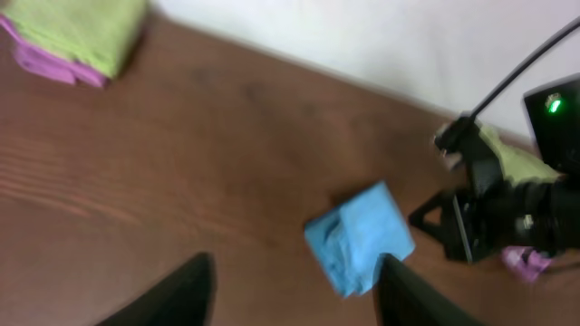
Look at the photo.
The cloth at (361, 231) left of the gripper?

No

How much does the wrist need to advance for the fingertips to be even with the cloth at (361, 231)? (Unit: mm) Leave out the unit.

268

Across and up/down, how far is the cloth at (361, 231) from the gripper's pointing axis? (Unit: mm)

right by 99 / down by 202

